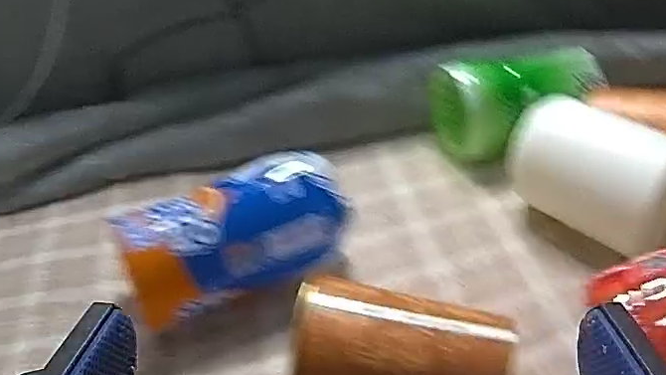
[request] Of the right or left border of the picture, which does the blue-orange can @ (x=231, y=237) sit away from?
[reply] right
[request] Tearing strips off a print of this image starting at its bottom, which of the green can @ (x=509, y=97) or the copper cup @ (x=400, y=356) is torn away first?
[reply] the copper cup
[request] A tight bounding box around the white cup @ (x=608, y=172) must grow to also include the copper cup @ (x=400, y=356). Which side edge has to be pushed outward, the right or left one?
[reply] left
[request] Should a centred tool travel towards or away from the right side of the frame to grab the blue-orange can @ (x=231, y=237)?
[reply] away from
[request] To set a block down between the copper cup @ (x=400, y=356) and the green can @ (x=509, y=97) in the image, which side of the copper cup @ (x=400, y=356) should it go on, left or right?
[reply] right
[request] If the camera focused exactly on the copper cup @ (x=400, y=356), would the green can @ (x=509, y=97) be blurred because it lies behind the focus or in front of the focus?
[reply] behind the focus
